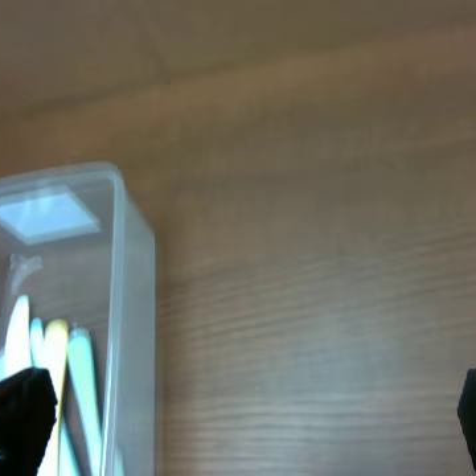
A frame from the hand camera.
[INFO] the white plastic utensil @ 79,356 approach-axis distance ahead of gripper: 223 millimeters
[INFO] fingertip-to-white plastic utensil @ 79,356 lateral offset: Left by 151 millimeters
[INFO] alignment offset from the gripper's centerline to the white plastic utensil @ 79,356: Left by 151 millimeters and down by 179 millimeters
